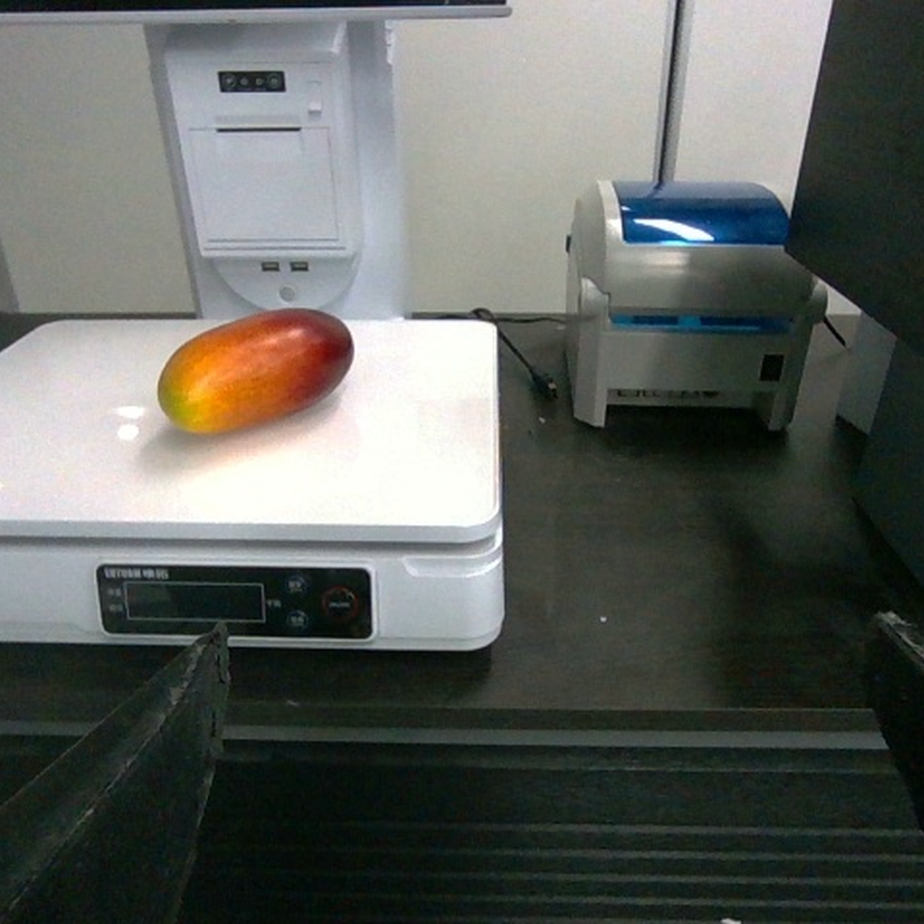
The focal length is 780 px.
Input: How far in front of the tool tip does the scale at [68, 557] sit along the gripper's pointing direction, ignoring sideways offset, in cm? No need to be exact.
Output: Estimated 22 cm.
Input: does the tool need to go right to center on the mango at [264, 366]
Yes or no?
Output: no
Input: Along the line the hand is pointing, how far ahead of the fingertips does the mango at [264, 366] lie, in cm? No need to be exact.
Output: Close to 31 cm.
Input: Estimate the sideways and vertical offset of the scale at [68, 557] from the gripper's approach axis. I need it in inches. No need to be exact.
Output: You'd move 8 in to the left and 6 in down.
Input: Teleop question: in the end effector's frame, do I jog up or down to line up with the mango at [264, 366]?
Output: Move down.
